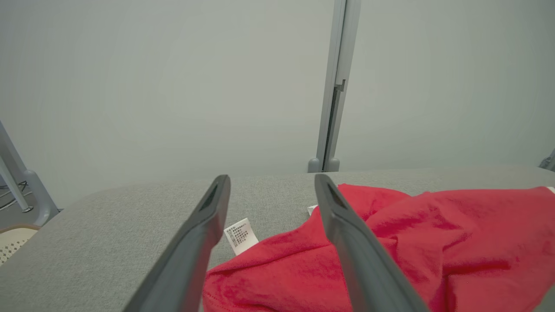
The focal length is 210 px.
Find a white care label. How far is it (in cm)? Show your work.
Location: (239, 234)
Endpoints: (229, 242), (252, 231)
Size in pixels = √((252 - 229)² + (242 - 231)²) = 25 px
True size ≈ 2.5 cm
Distance from the camera = focal length · true size / size in pixels = 210 · 2.5 / 25 = 21.0 cm
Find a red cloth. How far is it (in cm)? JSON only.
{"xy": [467, 239], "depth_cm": 21.2}
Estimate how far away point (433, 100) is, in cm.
69.4
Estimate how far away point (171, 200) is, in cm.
35.1
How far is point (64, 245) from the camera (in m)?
0.270
